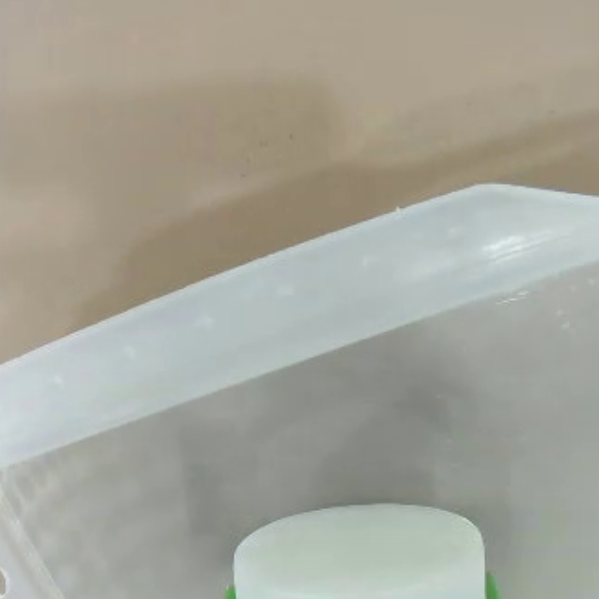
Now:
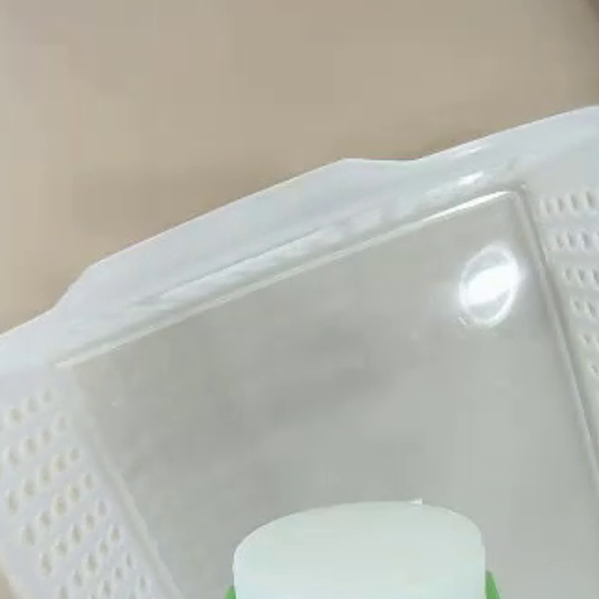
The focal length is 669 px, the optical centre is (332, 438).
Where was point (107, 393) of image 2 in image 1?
[34, 492]
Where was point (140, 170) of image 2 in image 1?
[69, 157]
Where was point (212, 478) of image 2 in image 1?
out of view
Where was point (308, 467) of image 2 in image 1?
hidden
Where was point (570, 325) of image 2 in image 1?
out of view
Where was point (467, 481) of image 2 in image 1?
out of view
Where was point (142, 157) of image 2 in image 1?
[72, 137]
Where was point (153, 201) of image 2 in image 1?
[89, 207]
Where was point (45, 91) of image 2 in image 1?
out of view
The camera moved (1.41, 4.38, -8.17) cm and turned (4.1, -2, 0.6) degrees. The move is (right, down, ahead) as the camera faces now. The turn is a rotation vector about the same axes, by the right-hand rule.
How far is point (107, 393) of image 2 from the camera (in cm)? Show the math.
In image 1: (34, 492)
Lens distortion: too large to triangulate
Estimated depth ≈ 24.6 cm
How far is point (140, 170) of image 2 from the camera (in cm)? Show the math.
In image 1: (69, 157)
Lens distortion: too large to triangulate
Estimated depth ≈ 22.1 cm
